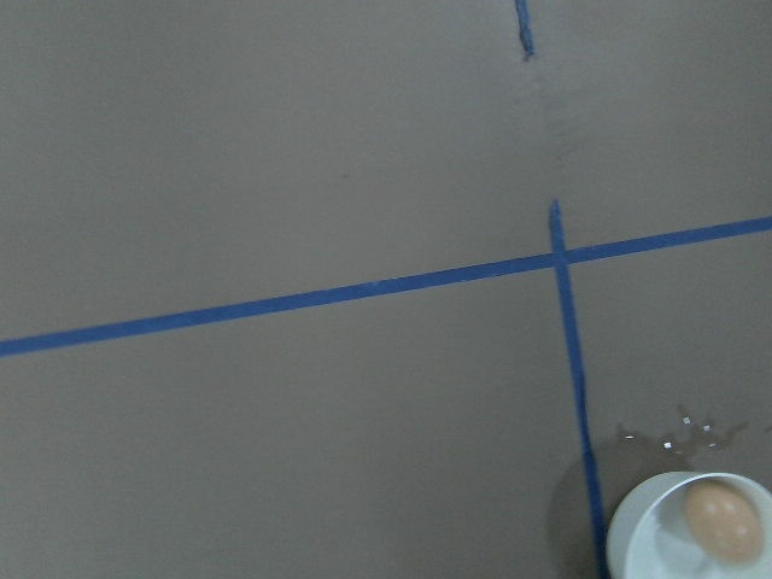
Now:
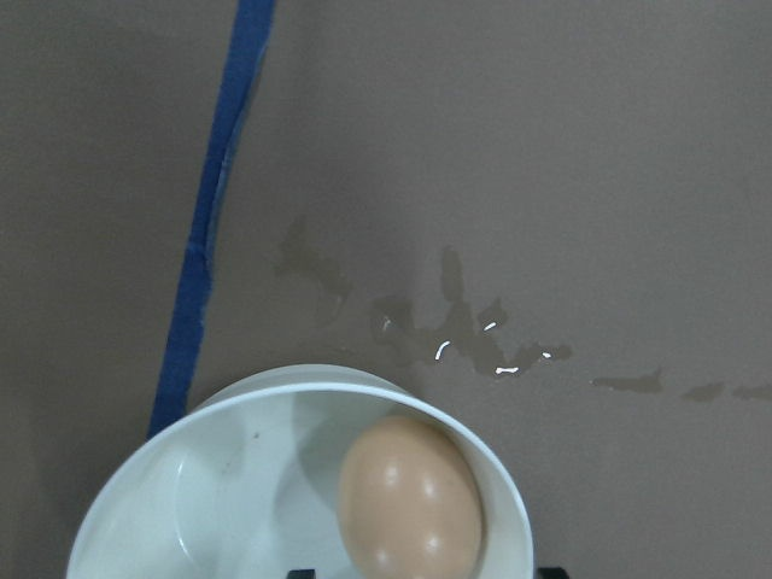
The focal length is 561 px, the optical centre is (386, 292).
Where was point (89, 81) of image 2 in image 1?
[440, 394]
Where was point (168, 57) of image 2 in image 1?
[467, 372]
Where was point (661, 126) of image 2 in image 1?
[673, 319]
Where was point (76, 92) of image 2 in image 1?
[436, 400]
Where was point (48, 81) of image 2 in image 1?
[425, 400]
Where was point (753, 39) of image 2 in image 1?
[697, 268]
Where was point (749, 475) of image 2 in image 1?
out of view
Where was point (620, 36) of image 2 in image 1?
[641, 291]
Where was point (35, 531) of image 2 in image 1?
out of view
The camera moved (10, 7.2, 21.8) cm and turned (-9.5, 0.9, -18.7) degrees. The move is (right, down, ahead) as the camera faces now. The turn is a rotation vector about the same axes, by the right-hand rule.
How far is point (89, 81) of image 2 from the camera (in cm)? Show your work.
Match in image 1: (440, 394)
Lens distortion: small
With the camera's turn undone = (440, 394) rotated by (9.5, -0.9, 18.7) degrees = (410, 312)
Parallax in x = 410 − 89 = 321 px
Pixels from centre = 410 − 386 = 24 px
Depth = (focal length × move right − pixels from centre × move ahead) / parallax = (561 × 10 − 24 × 21.8) / 321 = (5610 − 523.2) / 321 = 5086.8 / 321 = 15.8 cm
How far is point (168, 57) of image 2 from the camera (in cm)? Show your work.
Match in image 1: (467, 372)
Lens distortion: small
With the camera's turn undone = (467, 372) rotated by (9.5, -0.9, 18.7) degrees = (443, 300)
Parallax in x = 443 − 168 = 275 px
Pixels from centre = 443 − 386 = 57 px
Depth = (focal length × move right − pixels from centre × move ahead) / parallax = (561 × 10 − 57 × 21.8) / 275 = (5610 − 1242.6) / 275 = 4367.4 / 275 = 15.9 cm
